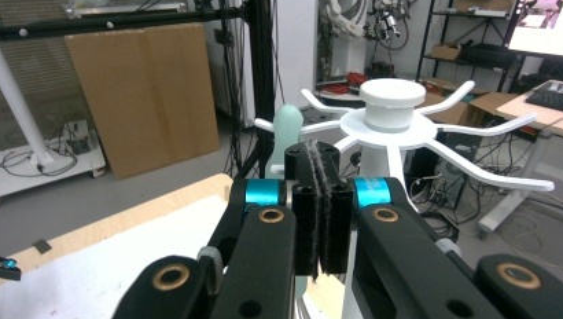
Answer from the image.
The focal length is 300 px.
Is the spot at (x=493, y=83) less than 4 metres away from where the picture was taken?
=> yes
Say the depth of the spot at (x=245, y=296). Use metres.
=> 0.049 metres
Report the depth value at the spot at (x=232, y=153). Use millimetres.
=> 1432 millimetres
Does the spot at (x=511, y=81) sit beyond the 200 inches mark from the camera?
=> no
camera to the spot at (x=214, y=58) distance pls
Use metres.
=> 2.329 metres
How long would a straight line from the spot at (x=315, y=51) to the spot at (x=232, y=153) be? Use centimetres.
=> 145.4 centimetres
